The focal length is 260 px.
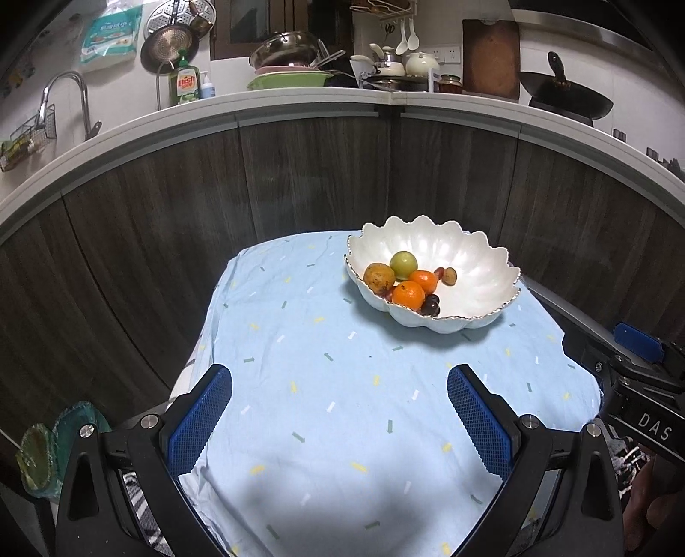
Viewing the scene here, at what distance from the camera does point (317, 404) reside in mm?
269

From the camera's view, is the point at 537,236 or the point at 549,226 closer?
the point at 549,226

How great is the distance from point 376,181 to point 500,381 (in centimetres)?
64.7

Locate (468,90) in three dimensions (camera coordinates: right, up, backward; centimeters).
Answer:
(55.5, 86.3, -78.3)

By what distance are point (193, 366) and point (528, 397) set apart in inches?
17.15

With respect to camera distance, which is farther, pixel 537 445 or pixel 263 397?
pixel 263 397

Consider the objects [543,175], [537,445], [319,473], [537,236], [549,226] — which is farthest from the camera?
[537,236]

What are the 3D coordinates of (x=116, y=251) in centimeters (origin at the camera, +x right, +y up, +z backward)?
(-45.5, 8.1, -38.8)

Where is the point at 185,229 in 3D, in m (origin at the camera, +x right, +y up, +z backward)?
(-0.325, 0.129, -0.475)

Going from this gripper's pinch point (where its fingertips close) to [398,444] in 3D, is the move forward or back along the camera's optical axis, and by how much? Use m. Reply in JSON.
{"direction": "forward", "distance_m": 0.097}

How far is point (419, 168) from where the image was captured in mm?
649

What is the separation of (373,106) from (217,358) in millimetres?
704

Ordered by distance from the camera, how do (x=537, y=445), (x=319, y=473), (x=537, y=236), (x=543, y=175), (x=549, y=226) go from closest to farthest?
(x=537, y=445), (x=319, y=473), (x=543, y=175), (x=549, y=226), (x=537, y=236)

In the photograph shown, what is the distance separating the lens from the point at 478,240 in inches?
17.28

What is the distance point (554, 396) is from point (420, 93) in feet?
2.273

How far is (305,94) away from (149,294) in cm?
56.2

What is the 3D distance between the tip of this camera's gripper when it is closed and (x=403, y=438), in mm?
167

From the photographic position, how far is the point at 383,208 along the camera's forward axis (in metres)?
0.816

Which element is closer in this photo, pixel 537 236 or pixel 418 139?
pixel 537 236

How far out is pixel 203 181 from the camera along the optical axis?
0.450m

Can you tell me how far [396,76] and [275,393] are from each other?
1292mm

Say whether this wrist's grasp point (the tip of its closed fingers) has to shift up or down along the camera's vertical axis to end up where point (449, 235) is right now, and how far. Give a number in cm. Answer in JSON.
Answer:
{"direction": "up", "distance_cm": 14.4}

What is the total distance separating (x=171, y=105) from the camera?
1.980 ft

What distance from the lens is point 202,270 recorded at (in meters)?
0.546

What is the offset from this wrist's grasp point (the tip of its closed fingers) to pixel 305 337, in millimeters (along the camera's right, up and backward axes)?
(-45, -27, -217)

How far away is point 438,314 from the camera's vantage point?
35.2 cm

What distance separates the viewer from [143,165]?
0.352 m
